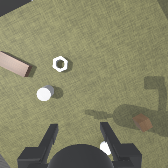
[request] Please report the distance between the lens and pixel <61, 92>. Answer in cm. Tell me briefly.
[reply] The distance between the lens and pixel <61, 92> is 22.8 centimetres.
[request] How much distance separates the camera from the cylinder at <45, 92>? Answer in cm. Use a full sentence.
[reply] The cylinder at <45, 92> has a depth from the camera of 19.0 centimetres.
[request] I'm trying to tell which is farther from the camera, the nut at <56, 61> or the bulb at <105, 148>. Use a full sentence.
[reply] Between the nut at <56, 61> and the bulb at <105, 148>, the greater distance from the camera belongs to the bulb.
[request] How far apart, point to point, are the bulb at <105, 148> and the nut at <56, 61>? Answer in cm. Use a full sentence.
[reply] Measured point to point, the bulb at <105, 148> and the nut at <56, 61> are 25.0 centimetres apart.
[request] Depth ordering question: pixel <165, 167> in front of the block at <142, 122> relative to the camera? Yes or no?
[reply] No
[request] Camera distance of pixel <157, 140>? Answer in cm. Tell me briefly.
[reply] The distance from the camera to pixel <157, 140> is 28.1 centimetres.
